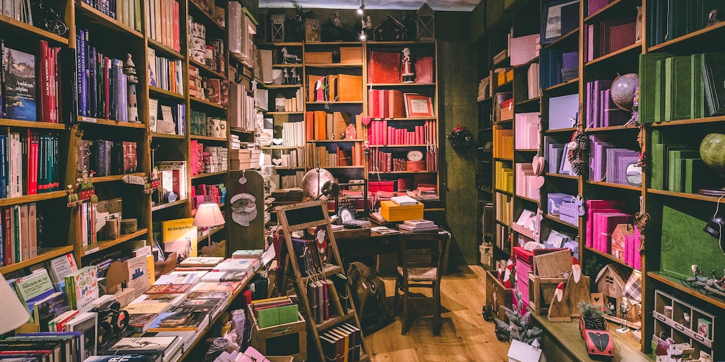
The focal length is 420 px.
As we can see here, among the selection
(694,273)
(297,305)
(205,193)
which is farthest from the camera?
(205,193)

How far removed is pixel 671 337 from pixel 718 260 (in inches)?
19.9

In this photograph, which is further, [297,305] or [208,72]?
[208,72]

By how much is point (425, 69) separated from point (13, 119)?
4.63m

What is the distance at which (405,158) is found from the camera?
574 centimetres

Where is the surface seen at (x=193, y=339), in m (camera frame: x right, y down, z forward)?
(-0.76, 0.71, 1.91)

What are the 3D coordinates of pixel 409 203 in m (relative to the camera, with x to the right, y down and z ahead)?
(0.43, 0.21, 3.87)

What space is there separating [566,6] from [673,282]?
224 cm

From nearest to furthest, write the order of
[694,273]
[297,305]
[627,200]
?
1. [694,273]
2. [297,305]
3. [627,200]

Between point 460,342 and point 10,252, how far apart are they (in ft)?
9.78

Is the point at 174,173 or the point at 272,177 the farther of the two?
the point at 272,177

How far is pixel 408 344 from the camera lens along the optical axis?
344 centimetres

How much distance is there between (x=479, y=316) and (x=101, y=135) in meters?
3.38

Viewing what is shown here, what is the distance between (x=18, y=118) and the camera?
1.67 metres

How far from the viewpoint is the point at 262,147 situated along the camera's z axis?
5308 millimetres

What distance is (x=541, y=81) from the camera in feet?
12.0

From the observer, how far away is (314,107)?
18.9ft

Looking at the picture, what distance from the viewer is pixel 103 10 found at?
2.21 meters

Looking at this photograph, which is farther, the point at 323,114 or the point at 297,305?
the point at 323,114

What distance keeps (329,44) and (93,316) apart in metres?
4.43

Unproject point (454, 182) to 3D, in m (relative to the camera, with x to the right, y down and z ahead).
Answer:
(1.24, 0.02, 5.66)

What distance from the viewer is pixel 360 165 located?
5.52 m

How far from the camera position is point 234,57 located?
4.38 metres
